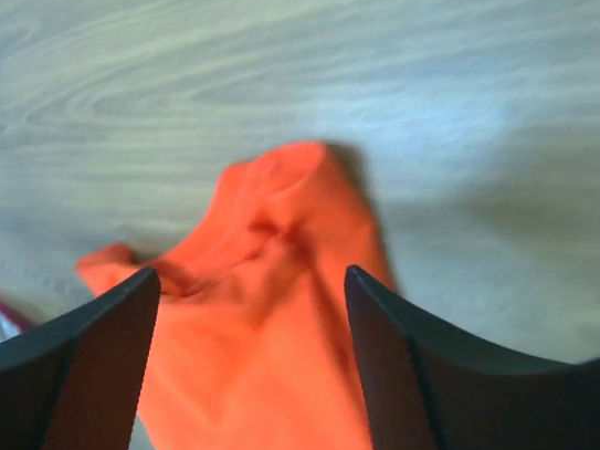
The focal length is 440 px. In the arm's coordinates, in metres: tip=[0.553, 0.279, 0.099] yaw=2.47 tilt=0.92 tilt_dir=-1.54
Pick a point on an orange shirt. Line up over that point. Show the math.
Orange shirt: pixel (264, 370)
Where the gripper would land: (345, 237)
Gap right in the picture ≈ -0.039 m
Gap up in the picture ≈ -0.077 m
Picture right, in the arm's axes = (cos(yaw), sin(yaw)) = (cos(2.47), sin(2.47)) = (-0.783, 0.622)
Picture up, in the arm's axes = (-sin(yaw), cos(yaw)) = (-0.622, -0.783)
Move = gap right × picture right + gap up × picture up = -0.039 × (-0.783, 0.622) + (-0.077) × (-0.622, -0.783) = (0.078, 0.036) m
New position = tip + move = (0.553, 0.279) + (0.078, 0.036) = (0.631, 0.315) m
Distance to move = √(0.078² + 0.036²) = 0.086 m
Already lined up (within 0.02 m)? 0.086 ≥ 0.02, so no
